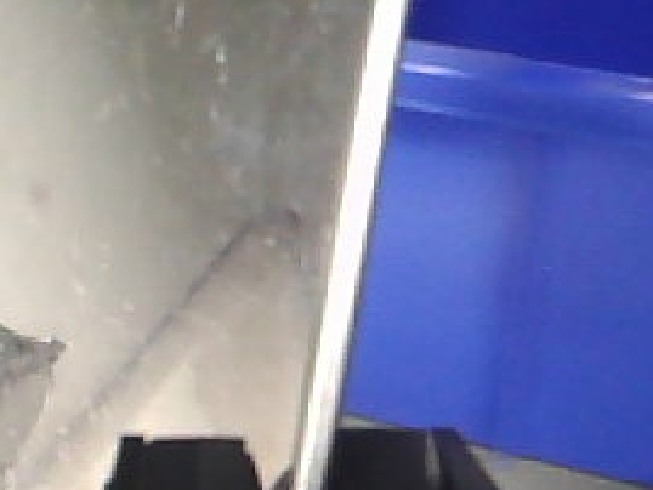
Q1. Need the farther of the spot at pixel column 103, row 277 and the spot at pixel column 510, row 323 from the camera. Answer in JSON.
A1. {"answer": "spot at pixel column 510, row 323"}

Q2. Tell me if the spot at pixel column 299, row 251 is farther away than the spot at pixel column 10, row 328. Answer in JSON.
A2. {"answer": false}

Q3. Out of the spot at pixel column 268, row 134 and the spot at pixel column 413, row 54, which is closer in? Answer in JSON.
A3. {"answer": "spot at pixel column 268, row 134"}

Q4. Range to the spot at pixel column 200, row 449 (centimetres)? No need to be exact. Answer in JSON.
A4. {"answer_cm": 11}

